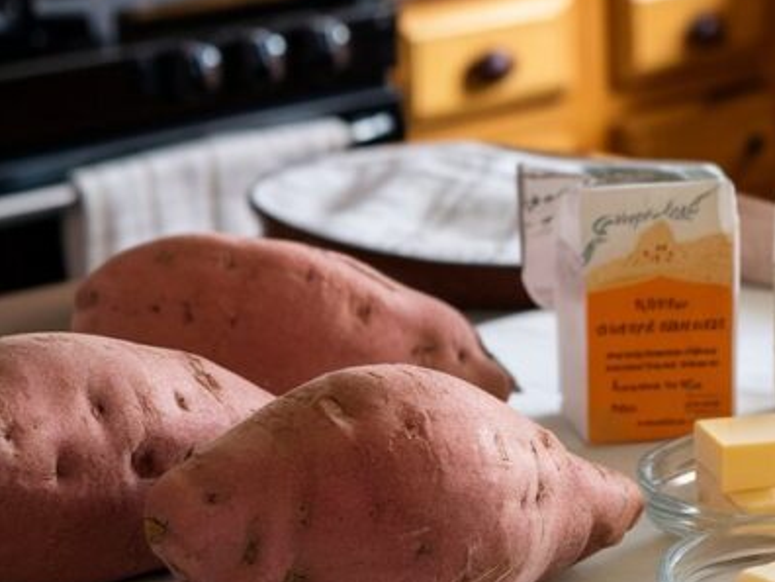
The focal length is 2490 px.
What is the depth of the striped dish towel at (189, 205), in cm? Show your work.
Opposite edges: (65, 218), (346, 148)
Real span ≈ 29.0 cm
Span in pixels = √((346 − 65)² + (218 − 148)²) = 290 px
Depth = focal length × real span ÷ span in pixels = 2490 × 29.0 ÷ 290 = 249.0 cm
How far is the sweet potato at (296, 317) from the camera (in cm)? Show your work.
Opposite edges: (81, 286), (519, 387)
Real span ≈ 23.9 cm
Span in pixels = √((519 − 81)² + (387 − 286)²) = 449 px
Depth = focal length × real span ÷ span in pixels = 2490 × 23.9 ÷ 449 = 132.5 cm
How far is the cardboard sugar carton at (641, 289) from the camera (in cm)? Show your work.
Opposite edges: (627, 165), (627, 444)
Real span ≈ 15.1 cm
Span in pixels = 444 − 165 = 279 px
Depth = focal length × real span ÷ span in pixels = 2490 × 15.1 ÷ 279 = 134.8 cm
